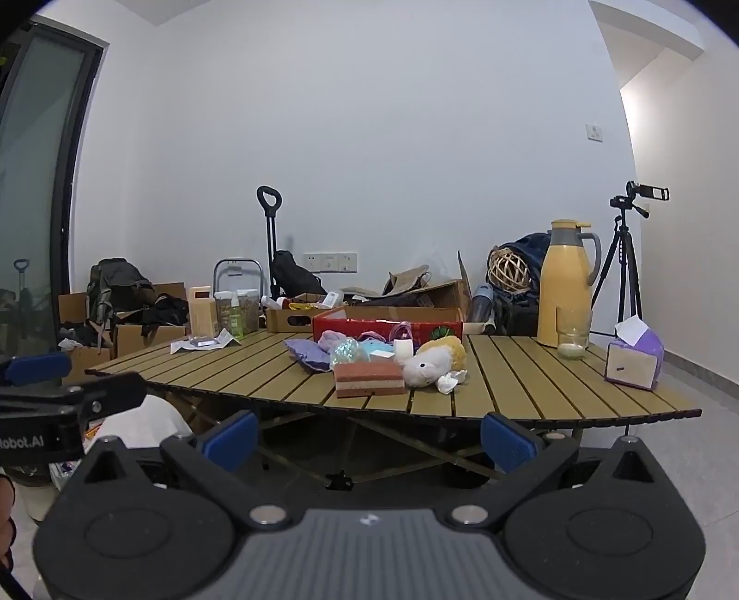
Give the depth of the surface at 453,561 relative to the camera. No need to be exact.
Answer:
0.04m.
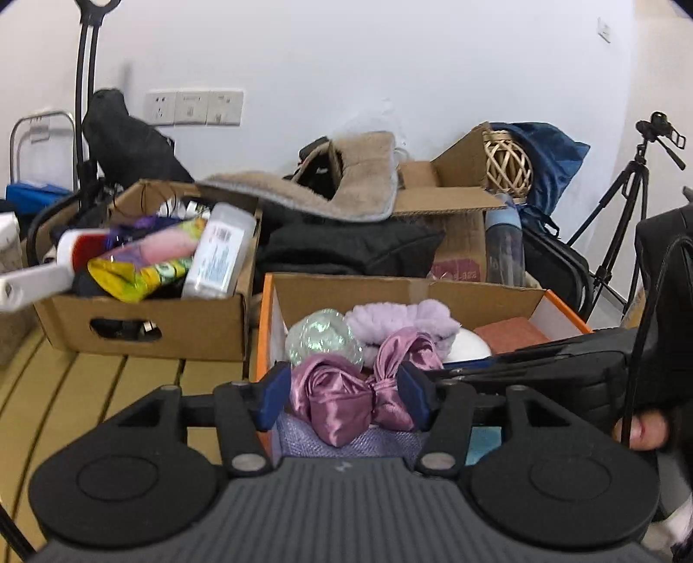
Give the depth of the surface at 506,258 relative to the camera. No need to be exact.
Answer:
0.48m.
